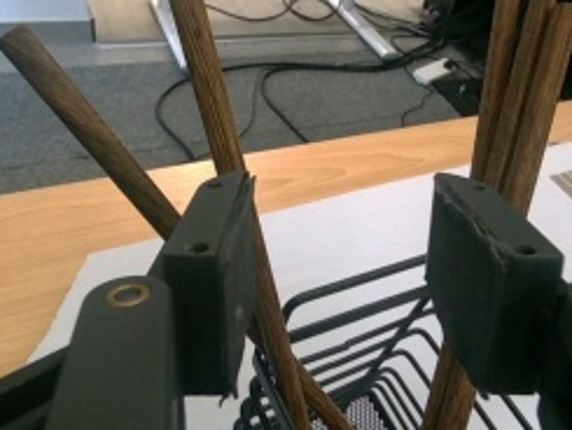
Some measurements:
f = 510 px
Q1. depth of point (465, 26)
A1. around 187.2 cm

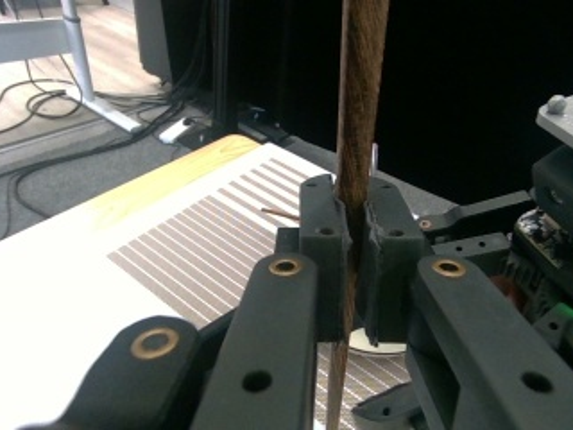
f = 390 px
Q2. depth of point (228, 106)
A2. around 169.1 cm

